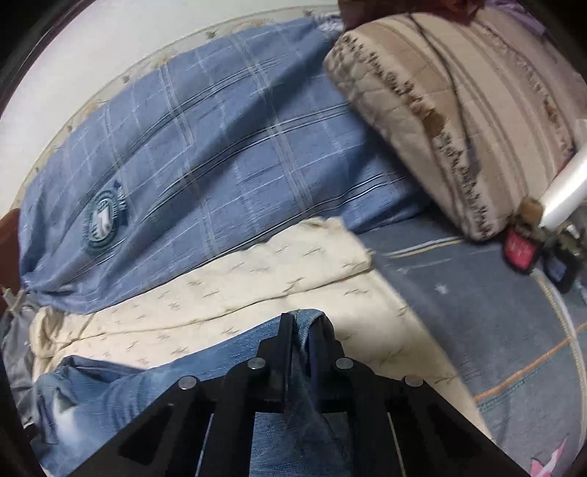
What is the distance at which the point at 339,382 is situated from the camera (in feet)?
0.23

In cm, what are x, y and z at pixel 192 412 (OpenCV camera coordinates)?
(-3.4, 5.0, 5.4)

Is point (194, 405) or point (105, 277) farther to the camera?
point (105, 277)

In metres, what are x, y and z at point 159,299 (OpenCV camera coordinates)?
(-0.215, 0.064, 0.301)

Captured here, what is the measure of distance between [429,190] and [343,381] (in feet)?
0.82

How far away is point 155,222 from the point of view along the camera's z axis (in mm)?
314

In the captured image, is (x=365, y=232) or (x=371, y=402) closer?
(x=371, y=402)

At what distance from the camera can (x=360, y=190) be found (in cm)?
33.6

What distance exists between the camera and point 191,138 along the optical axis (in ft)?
1.00

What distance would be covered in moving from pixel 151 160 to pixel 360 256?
37.7 centimetres

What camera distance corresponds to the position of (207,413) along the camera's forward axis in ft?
0.20

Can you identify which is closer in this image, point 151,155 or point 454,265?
point 454,265

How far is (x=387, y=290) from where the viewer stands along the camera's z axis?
216mm

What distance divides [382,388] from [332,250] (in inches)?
7.63

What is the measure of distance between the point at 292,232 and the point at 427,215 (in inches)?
9.30

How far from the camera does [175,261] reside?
328mm

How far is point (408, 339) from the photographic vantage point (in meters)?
0.17

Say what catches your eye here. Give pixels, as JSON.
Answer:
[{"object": "striped beige cushion", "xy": [494, 104]}]
